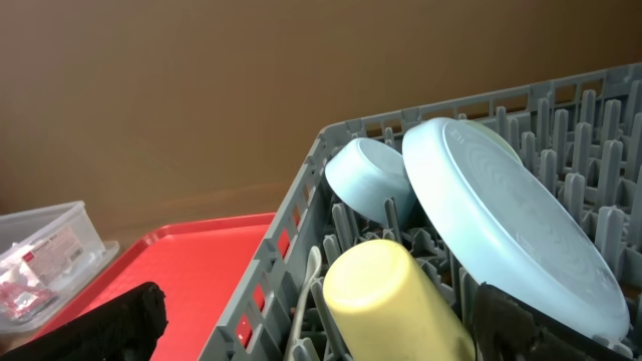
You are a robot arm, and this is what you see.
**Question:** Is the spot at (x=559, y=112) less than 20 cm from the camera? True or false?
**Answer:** False

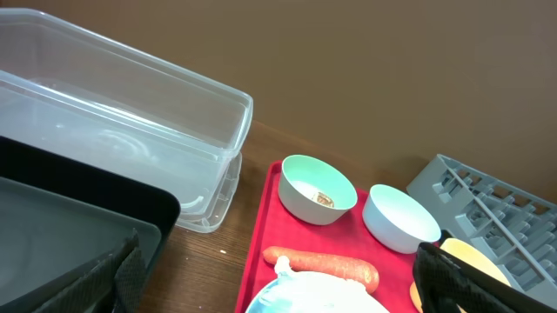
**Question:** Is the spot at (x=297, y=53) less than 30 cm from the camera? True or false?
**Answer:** False

